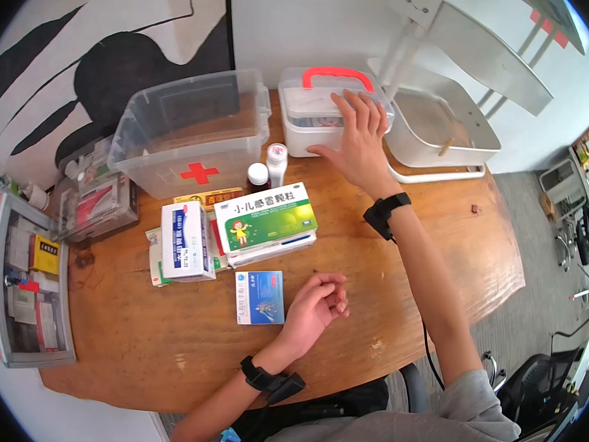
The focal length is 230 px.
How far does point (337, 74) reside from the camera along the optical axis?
0.356 meters

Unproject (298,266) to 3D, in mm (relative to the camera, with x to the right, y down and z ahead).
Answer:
(7, 80, 392)

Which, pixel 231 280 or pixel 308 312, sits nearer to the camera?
pixel 308 312

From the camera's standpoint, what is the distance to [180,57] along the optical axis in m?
0.306

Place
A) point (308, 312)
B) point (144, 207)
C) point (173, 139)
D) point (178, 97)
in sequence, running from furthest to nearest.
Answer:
1. point (173, 139)
2. point (144, 207)
3. point (178, 97)
4. point (308, 312)

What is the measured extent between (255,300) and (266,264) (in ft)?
0.226

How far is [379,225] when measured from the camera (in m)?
0.375

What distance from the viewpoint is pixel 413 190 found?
468 millimetres

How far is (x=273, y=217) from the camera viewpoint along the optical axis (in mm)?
323

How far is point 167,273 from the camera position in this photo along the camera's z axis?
264 mm

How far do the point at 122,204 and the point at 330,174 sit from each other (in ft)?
1.365

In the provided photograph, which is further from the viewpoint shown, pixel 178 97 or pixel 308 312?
pixel 178 97

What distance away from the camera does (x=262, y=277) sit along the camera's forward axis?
36.0 centimetres

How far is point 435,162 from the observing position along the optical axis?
1.425ft

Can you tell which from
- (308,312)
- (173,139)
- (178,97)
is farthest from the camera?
(173,139)

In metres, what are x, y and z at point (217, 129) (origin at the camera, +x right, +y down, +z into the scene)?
(-0.182, -0.213, 0.479)

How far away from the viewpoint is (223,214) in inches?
12.53

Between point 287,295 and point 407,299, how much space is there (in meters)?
0.237

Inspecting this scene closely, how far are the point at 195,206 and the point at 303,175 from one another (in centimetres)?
22.8

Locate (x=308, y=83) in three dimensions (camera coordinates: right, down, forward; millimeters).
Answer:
(24, -245, 351)

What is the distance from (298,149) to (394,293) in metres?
0.336

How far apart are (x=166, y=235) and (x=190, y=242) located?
1.55 inches
